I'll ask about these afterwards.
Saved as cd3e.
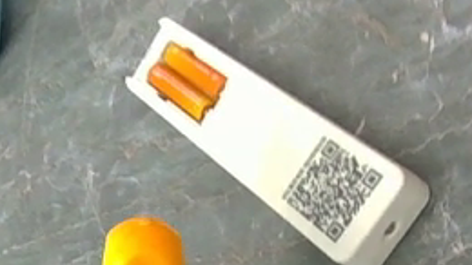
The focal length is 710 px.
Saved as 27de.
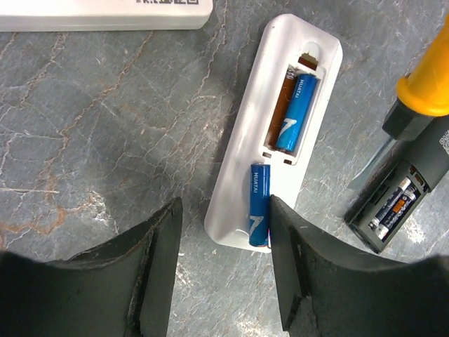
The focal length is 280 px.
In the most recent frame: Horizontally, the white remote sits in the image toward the left.
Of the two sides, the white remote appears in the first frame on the right.
